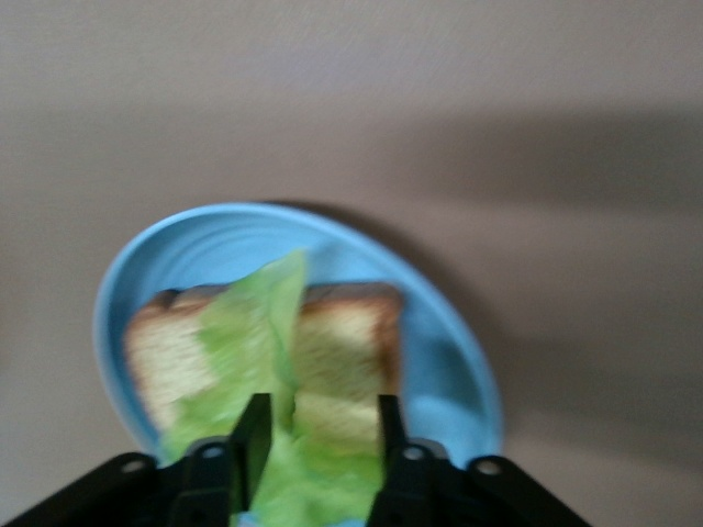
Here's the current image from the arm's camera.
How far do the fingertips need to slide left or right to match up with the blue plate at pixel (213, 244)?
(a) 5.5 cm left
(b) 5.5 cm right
(a)
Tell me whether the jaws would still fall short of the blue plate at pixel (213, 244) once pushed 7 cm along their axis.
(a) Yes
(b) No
(b)
